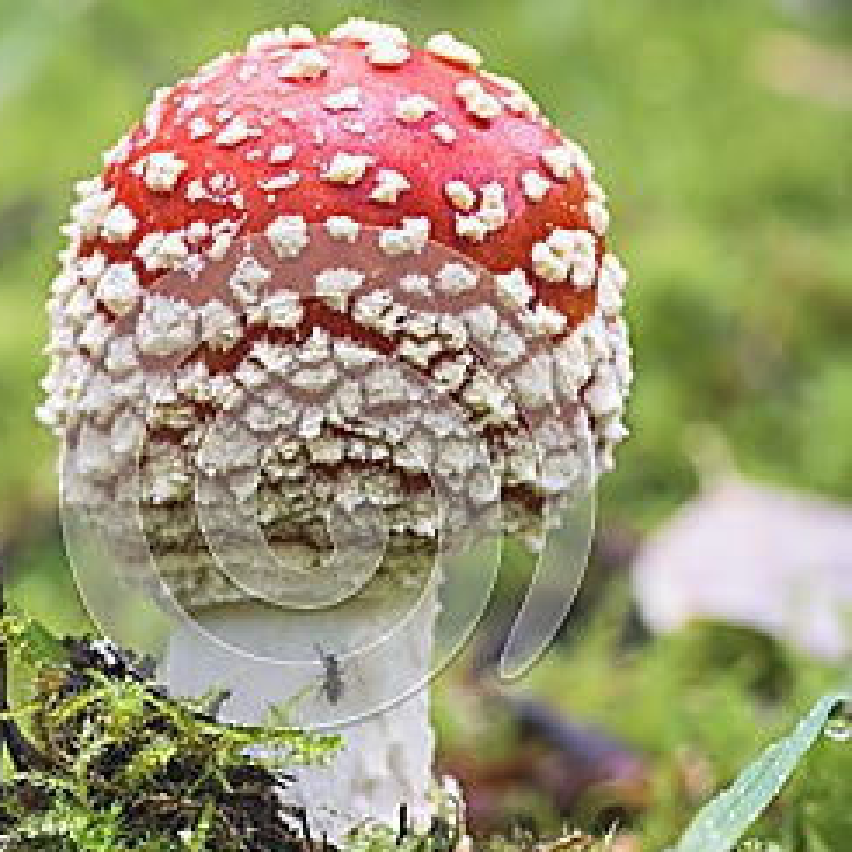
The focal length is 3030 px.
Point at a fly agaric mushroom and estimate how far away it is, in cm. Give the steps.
Pixel: (335, 377)
Opposite edges: (293, 801), (370, 22)
Apparent size = sqrt((370 - 293)**2 + (801 - 22)**2) = 783 px
True size ~ 7.8 cm
Distance = focal length * true size / apparent size = 3030 * 7.8 / 783 = 30.2 cm
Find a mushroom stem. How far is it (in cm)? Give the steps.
Pixel: (328, 693)
Opposite edges: (193, 610), (436, 801)
Apparent size = sqrt((436 - 193)**2 + (801 - 610)**2) = 309 px
True size ~ 3.3 cm
Distance = focal length * true size / apparent size = 3030 * 3.3 / 309 = 32.4 cm
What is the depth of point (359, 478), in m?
0.30
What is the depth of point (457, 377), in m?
0.30
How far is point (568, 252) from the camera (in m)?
0.30
